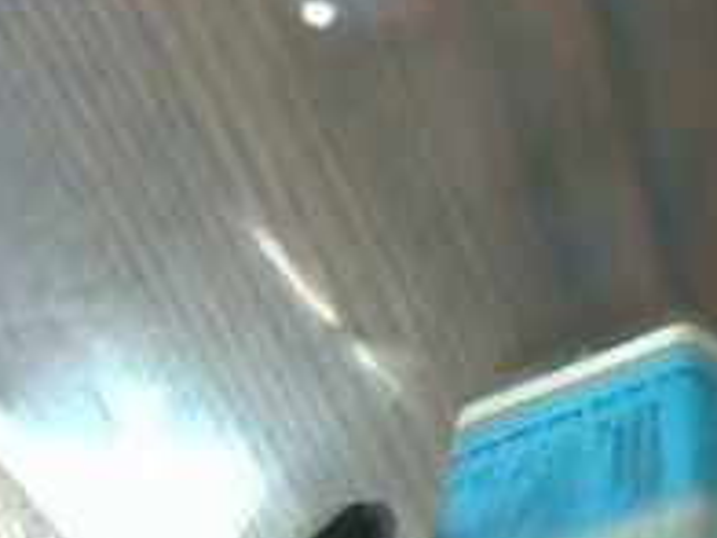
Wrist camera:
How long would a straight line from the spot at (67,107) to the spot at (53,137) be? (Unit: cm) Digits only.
0.3
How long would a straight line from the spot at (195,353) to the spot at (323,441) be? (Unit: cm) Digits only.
1.6
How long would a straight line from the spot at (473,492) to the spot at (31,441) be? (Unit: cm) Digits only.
6.0
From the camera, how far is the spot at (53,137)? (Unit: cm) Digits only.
12.1
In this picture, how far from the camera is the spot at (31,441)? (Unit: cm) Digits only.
13.5
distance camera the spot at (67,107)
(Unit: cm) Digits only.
11.9
